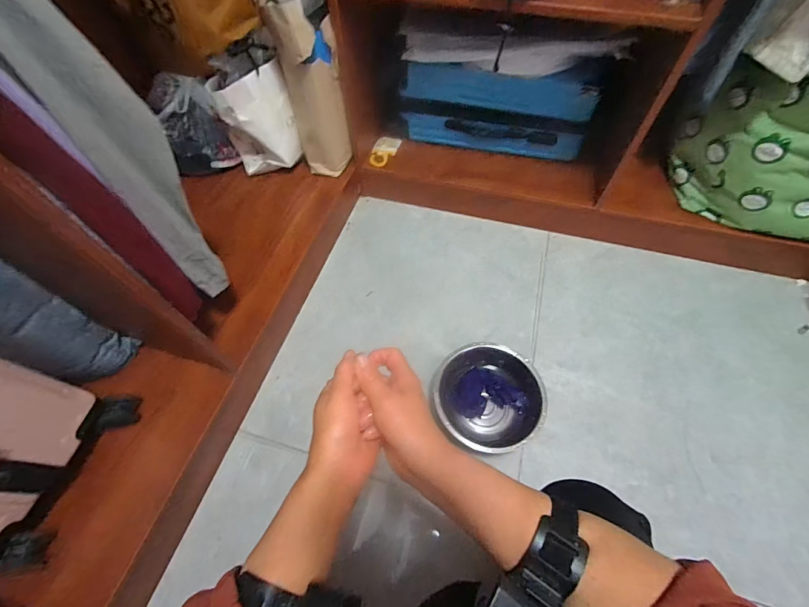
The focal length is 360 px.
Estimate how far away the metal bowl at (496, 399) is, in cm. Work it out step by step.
Endpoints: (431, 399), (546, 399)
Real span ≈ 24.7 cm
Span in pixels = 546 - 431 = 115 px
Depth = focal length · real span / span in pixels = 360 · 24.7 / 115 = 77.3 cm
